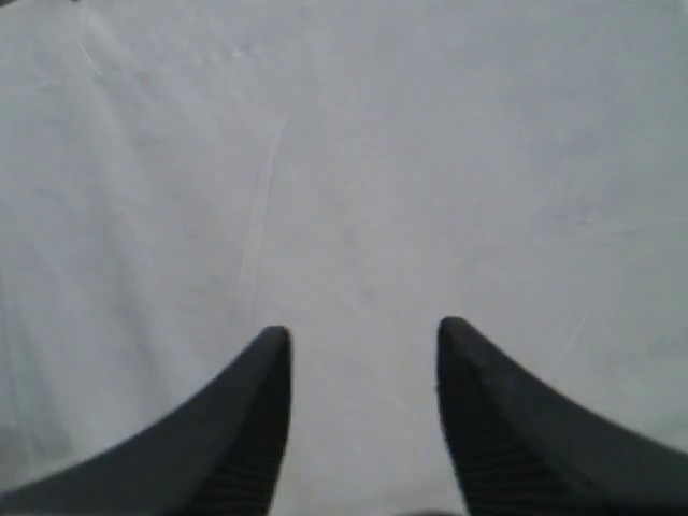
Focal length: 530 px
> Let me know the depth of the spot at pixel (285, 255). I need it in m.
Roughly 0.673 m.
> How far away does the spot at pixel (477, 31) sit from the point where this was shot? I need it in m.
0.655 m, roughly.
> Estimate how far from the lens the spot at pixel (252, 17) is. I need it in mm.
It's about 698 mm away.
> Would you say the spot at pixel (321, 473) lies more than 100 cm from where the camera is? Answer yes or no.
No
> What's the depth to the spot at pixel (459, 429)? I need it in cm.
Approximately 10.3 cm.
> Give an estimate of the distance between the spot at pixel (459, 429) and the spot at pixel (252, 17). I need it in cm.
Best guess: 69.3 cm.
